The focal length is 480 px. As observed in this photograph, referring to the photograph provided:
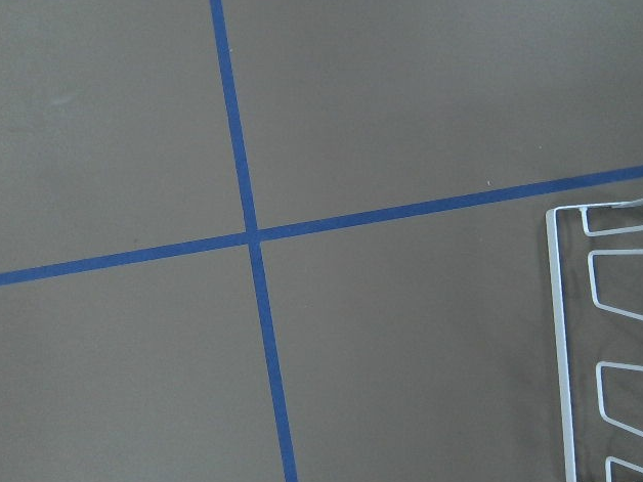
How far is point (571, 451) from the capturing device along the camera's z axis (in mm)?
384

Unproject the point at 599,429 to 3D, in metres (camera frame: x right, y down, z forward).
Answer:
(0.227, 0.154, 0.385)

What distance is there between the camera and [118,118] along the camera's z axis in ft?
1.342

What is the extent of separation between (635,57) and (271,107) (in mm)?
313

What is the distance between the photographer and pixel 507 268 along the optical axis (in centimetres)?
39.5

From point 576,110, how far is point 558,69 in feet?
0.126

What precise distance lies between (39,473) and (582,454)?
449mm

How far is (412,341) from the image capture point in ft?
1.290

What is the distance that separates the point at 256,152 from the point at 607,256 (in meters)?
0.305

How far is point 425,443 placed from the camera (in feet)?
1.274

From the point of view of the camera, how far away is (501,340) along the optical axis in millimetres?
391

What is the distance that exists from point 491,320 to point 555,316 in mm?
52

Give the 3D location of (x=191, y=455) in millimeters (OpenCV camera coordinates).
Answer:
(-107, 178, 393)

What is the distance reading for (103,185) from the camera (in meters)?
0.406

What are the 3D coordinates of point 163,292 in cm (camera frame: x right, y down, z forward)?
(-13.3, 4.3, 40.0)

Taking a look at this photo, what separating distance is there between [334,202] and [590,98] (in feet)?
0.768

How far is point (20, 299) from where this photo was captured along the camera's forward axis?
0.402m

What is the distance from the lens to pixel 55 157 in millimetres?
408
